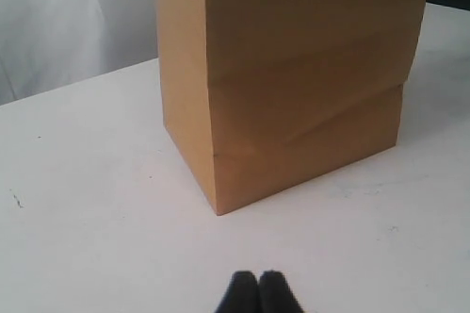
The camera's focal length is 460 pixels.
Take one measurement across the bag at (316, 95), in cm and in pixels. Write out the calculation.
Real size ≈ 24.3 cm
Opposite edges: (162, 95), (401, 95)
Apparent size = 401 − 162 = 239 px
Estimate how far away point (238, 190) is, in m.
0.415
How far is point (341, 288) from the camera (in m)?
0.337
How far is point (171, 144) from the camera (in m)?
0.542
